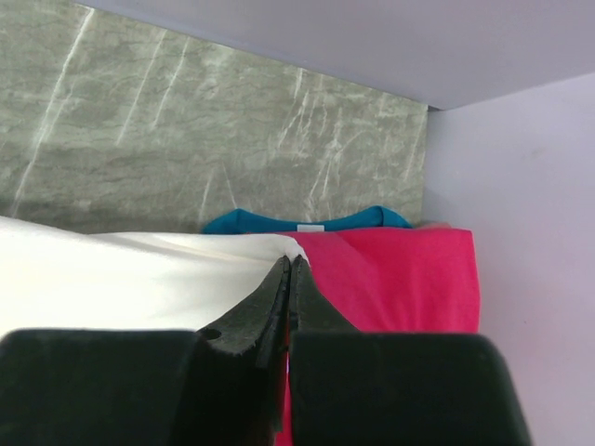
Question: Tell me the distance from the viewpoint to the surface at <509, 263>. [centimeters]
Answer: 36.0 centimeters

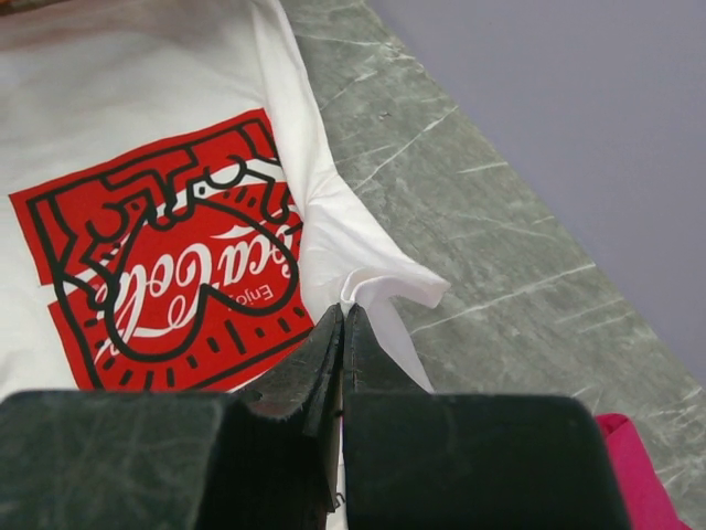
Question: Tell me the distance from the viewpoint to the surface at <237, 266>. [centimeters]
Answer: 40.6 centimeters

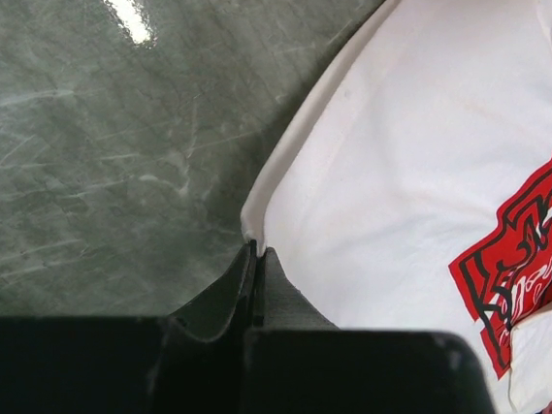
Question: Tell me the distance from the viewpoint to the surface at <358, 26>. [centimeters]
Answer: 20.9 centimeters

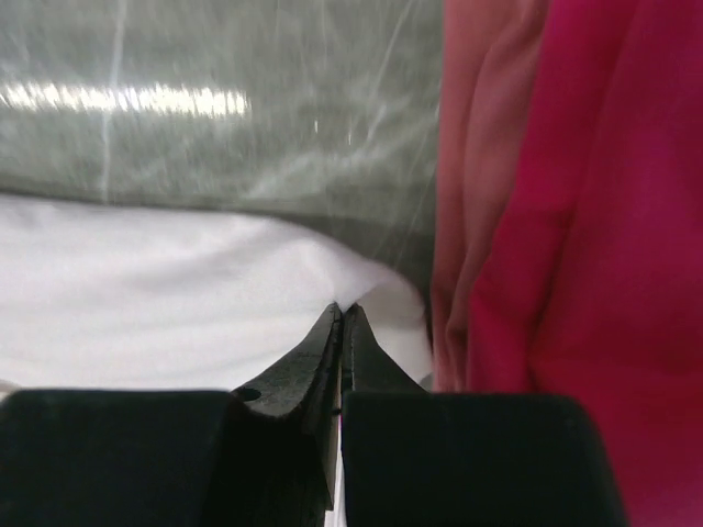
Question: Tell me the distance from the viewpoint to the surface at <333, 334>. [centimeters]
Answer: 11.4 centimeters

